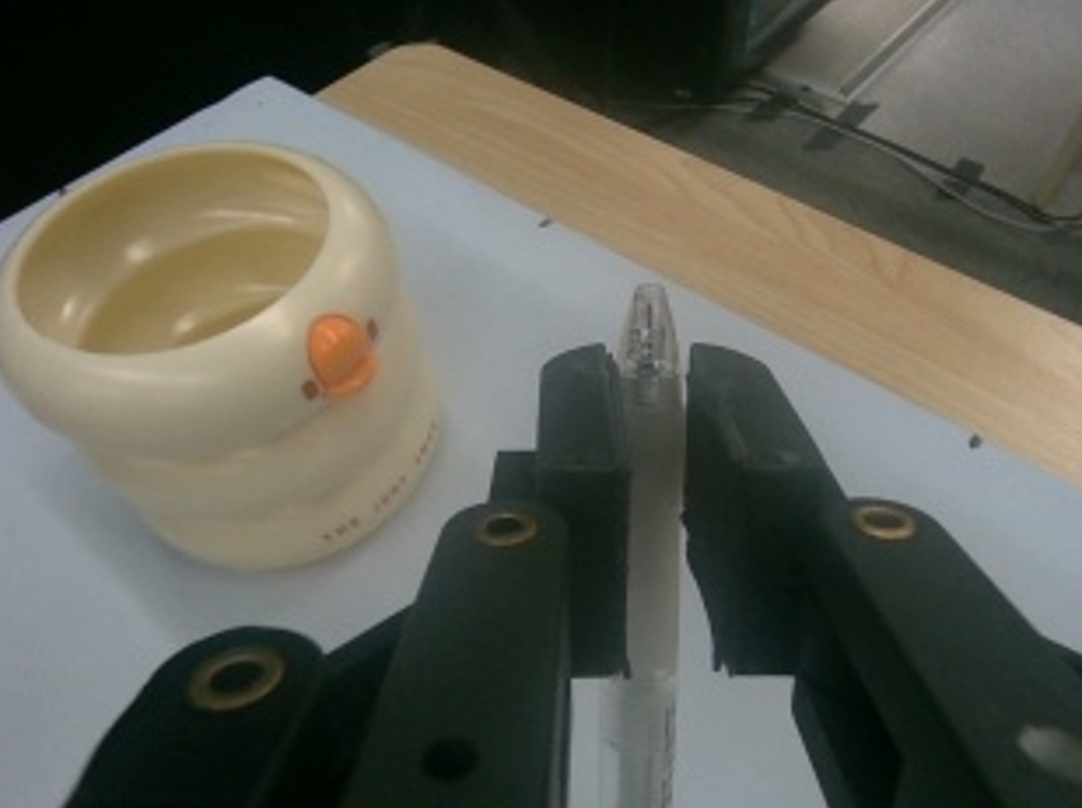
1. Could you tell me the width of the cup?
about 0.127m
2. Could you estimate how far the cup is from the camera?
about 0.172m
